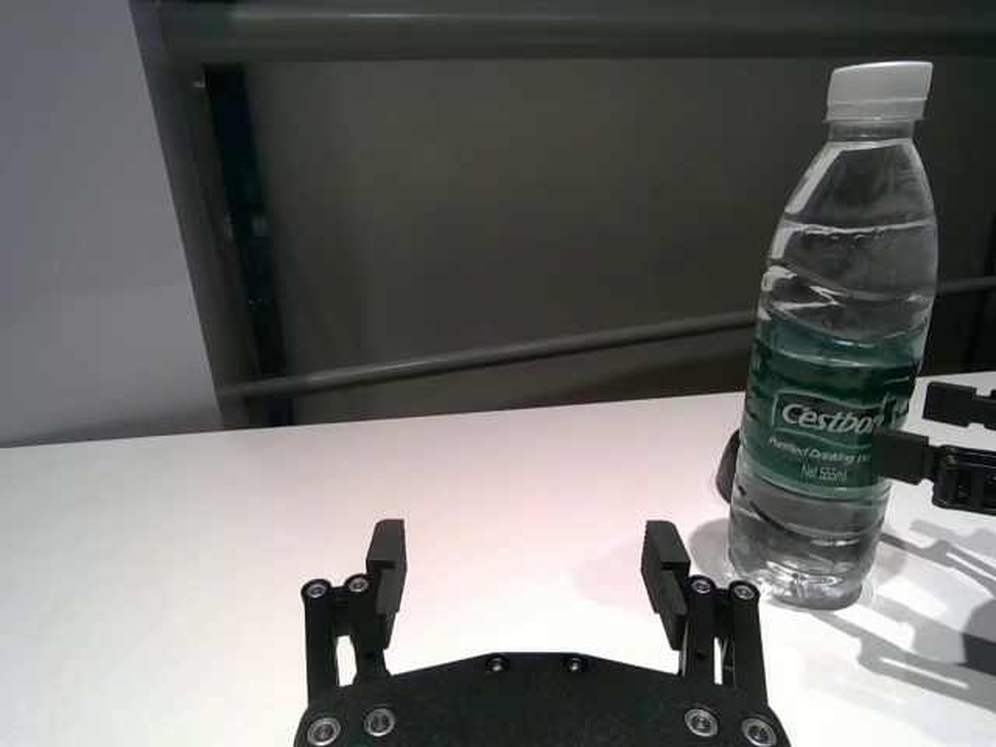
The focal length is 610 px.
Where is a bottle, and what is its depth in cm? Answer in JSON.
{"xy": [848, 280], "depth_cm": 22.2}
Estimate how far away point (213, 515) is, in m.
0.363
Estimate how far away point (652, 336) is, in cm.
79.4
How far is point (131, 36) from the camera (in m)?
0.390
